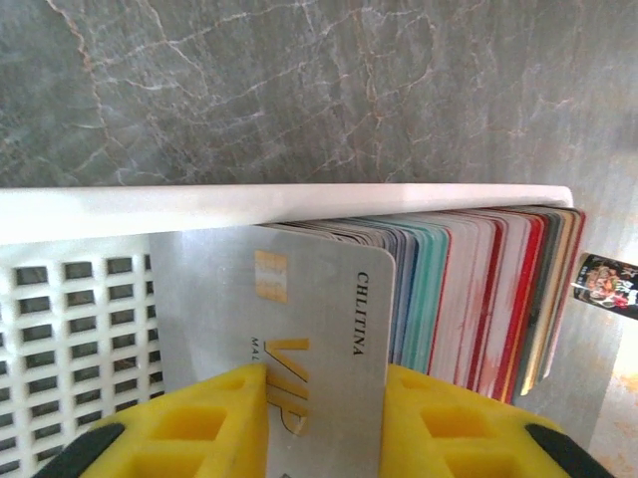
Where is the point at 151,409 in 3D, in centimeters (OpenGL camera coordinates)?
(-3.0, -3.1, -6.8)

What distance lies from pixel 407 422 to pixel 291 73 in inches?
4.05

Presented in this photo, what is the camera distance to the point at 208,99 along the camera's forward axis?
109mm

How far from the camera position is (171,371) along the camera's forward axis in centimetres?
11.3

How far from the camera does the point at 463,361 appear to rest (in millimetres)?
125

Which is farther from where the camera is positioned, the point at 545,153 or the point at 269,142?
the point at 545,153

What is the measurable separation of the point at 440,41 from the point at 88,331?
162mm

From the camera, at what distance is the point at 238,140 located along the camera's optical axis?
4.62 inches

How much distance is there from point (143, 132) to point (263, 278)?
52 millimetres

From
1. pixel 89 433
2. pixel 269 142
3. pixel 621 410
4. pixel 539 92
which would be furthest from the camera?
pixel 621 410

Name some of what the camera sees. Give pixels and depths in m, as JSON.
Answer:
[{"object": "silver credit card", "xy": [300, 300], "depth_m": 0.081}]

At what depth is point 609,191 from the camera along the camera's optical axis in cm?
32.9

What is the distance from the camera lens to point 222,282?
9.3 cm

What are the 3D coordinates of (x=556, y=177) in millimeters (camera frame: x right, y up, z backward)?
(156, 39, -258)

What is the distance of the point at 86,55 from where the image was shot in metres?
0.089

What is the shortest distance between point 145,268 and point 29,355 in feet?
0.110

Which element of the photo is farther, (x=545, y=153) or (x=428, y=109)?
(x=545, y=153)

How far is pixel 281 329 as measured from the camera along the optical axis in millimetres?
85
